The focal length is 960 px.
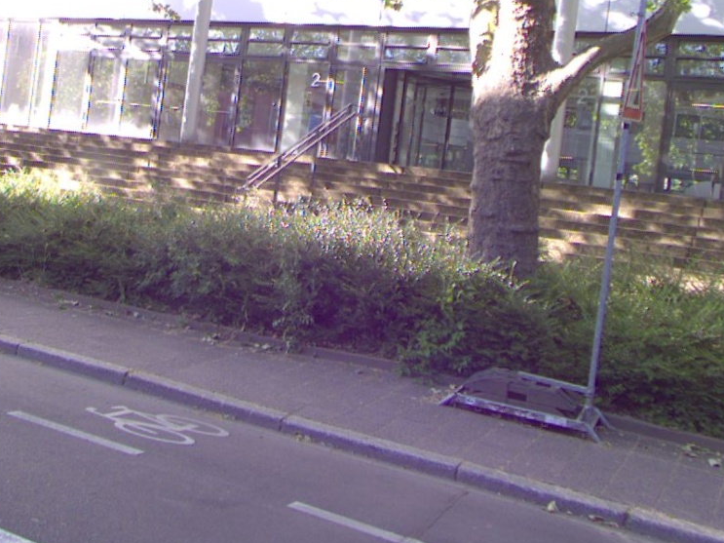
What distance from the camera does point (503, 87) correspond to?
8.88 meters

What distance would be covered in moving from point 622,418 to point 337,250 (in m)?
2.76

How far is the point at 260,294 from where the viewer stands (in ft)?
30.3

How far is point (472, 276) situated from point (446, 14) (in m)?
14.2

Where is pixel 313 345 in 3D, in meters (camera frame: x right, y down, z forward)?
(-0.47, 0.65, 8.95)

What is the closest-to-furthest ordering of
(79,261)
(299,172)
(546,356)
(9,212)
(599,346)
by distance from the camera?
1. (599,346)
2. (546,356)
3. (79,261)
4. (9,212)
5. (299,172)

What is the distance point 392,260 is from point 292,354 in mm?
1220

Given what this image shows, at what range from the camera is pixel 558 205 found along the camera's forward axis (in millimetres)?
16218

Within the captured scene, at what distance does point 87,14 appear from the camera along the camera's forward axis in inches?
1011

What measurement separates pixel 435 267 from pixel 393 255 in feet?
1.31

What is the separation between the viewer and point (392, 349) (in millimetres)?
8735

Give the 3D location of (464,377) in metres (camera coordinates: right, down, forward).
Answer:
(0.83, 0.85, 8.47)

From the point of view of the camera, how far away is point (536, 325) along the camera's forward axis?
8.25m

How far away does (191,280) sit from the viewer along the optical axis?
939cm

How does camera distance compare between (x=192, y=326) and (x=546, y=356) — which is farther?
(x=192, y=326)

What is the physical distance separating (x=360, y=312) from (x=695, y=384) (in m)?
2.72

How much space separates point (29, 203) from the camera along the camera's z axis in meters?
11.8

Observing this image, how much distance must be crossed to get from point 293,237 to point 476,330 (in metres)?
2.31

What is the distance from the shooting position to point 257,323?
9321 millimetres

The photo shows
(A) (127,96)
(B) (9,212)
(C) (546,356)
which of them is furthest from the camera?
(A) (127,96)

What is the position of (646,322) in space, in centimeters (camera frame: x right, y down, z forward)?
(234, 39, 865)

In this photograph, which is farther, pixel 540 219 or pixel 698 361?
pixel 540 219
